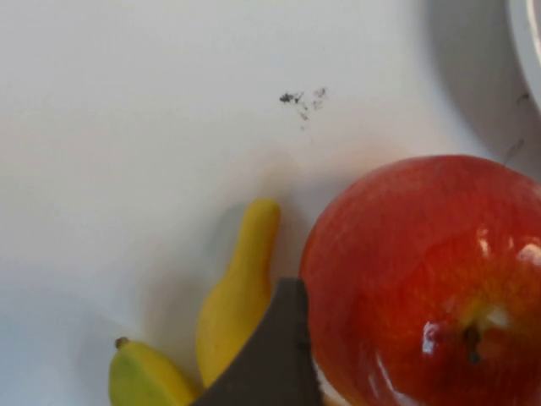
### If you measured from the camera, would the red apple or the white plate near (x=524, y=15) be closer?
The red apple

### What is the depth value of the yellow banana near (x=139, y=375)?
188 mm

